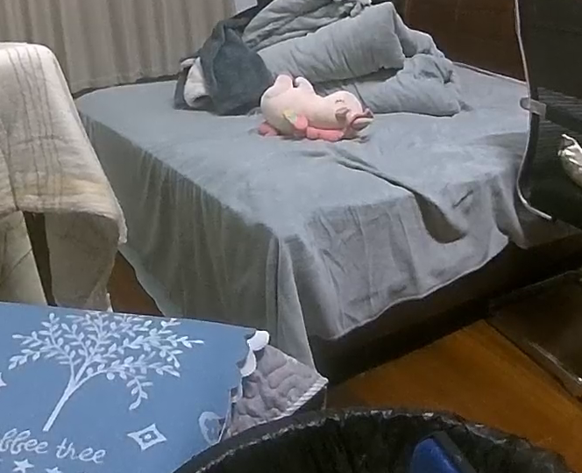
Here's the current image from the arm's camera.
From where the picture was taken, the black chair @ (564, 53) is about 1242 mm away.
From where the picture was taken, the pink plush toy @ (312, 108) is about 1359 mm away.
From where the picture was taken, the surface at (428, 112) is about 1696 mm away.
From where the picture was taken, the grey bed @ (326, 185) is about 1087 mm away.
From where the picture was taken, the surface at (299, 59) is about 1750 mm away.
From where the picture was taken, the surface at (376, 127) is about 1465 mm away.
